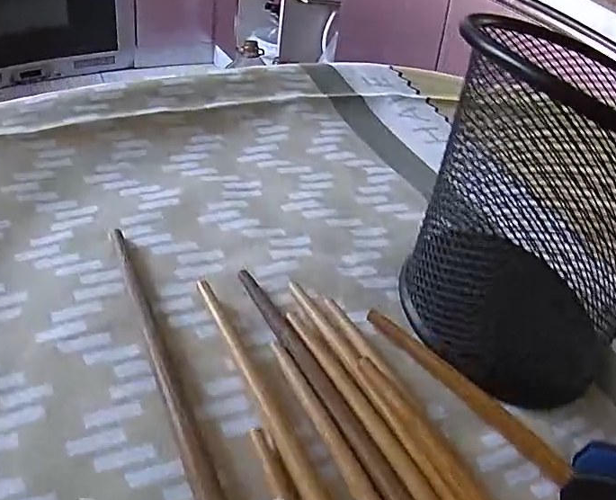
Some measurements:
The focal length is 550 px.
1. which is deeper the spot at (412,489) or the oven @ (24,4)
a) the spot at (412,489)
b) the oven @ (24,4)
b
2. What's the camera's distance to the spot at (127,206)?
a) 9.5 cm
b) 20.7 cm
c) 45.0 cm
b
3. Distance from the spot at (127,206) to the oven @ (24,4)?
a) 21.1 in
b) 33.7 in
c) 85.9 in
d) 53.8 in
c
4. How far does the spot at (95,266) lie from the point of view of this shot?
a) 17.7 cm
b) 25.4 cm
a
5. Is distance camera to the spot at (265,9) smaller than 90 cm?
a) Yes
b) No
b
